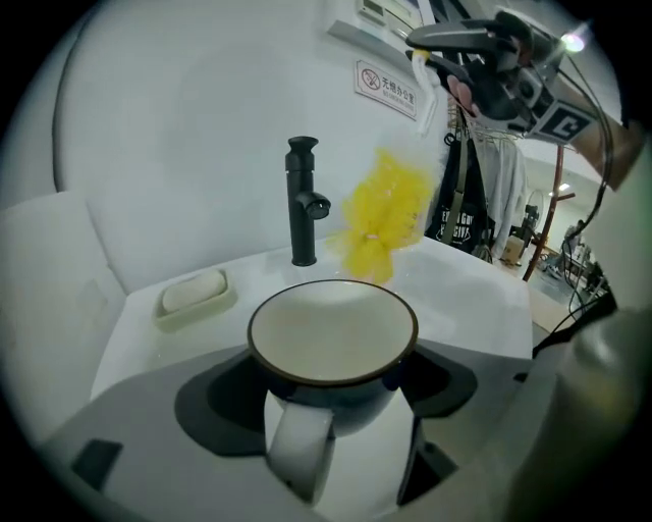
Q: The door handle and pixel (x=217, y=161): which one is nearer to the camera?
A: I can't tell, because I don't see any door handle.
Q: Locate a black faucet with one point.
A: (x=304, y=202)
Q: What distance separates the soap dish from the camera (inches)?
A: 6.2 inches
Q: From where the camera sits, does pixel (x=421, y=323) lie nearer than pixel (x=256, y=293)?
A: Yep
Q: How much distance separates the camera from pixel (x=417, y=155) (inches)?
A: 16.3 inches
